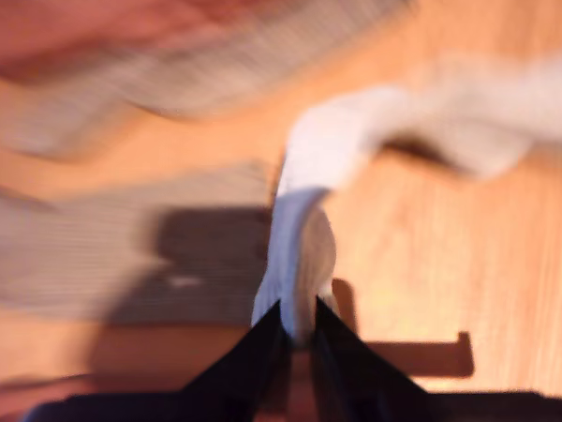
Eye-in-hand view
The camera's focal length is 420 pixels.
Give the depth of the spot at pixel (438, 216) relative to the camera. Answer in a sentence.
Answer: Relative to the camera, the spot at pixel (438, 216) sits at a depth of 206 mm.
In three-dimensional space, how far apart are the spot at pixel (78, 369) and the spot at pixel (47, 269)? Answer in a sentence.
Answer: The actual distance between the spot at pixel (78, 369) and the spot at pixel (47, 269) is close to 51 mm.
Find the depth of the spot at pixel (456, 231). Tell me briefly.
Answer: The spot at pixel (456, 231) sits 203 mm from the camera.
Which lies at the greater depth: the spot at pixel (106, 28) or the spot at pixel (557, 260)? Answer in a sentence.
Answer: Between the spot at pixel (106, 28) and the spot at pixel (557, 260), the greater distance from the camera belongs to the spot at pixel (106, 28).
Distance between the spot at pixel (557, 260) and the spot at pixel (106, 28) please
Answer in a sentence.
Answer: The Euclidean distance from the spot at pixel (557, 260) to the spot at pixel (106, 28) measures 255 mm.
